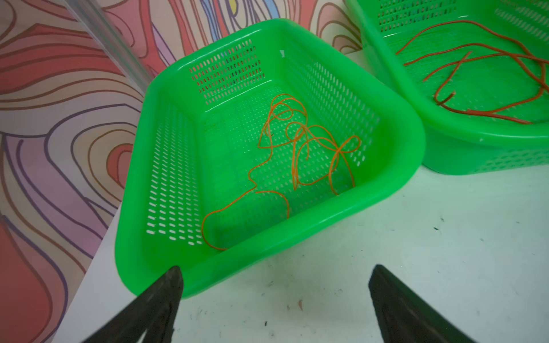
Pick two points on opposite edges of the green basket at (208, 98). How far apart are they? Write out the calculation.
Real size ≈ 26.6 cm
Edge pixels: (121, 209), (378, 81)
Size in the image = √((378 - 121)² + (209 - 81)²) = 287 px
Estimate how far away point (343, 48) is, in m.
0.42
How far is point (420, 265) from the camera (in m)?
0.18
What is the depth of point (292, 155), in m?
0.28
